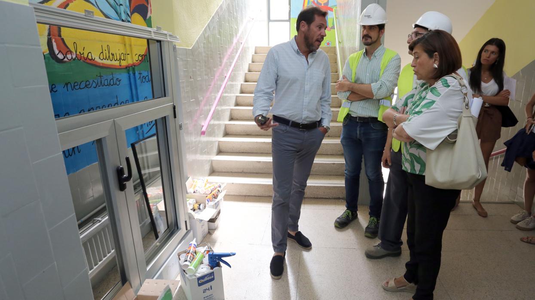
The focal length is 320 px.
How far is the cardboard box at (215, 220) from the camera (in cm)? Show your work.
Endpoints: (220, 209), (208, 229)
Actual size ≈ 19.8 cm
Size in pixels = sqrt((220 - 208)^2 + (229 - 209)^2) = 23 px
Depth = focal length * actual size / size in pixels = 320 * 19.8 / 23 = 275.5 cm
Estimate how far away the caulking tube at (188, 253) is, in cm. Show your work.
Endpoints: (195, 238), (182, 266)
Actual size ≈ 17.9 cm
Size in pixels = sqrt((195 - 182)^2 + (266 - 238)^2) = 31 px
Depth = focal length * actual size / size in pixels = 320 * 17.9 / 31 = 184.8 cm
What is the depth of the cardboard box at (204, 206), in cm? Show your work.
Endpoints: (186, 195), (224, 195)
Actual size ≈ 31.9 cm
Size in pixels = 224 - 186 = 38 px
Depth = focal length * actual size / size in pixels = 320 * 31.9 / 38 = 268.6 cm
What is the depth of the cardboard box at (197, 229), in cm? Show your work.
Endpoints: (192, 212), (200, 243)
Actual size ≈ 25.2 cm
Size in pixels = sqrt((200 - 192)^2 + (243 - 212)^2) = 32 px
Depth = focal length * actual size / size in pixels = 320 * 25.2 / 32 = 252.0 cm
